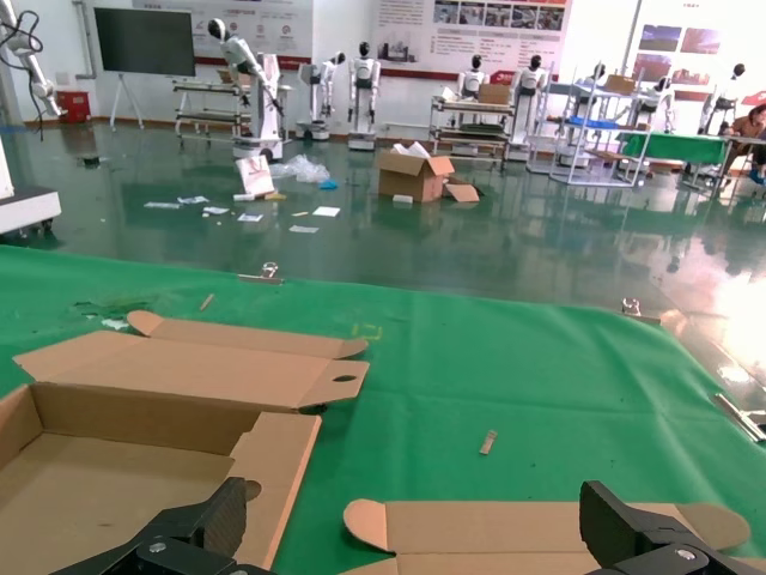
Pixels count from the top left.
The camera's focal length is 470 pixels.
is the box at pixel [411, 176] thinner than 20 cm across no
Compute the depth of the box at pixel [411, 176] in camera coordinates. ~407.3 cm
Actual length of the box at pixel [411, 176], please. ~57.8 cm
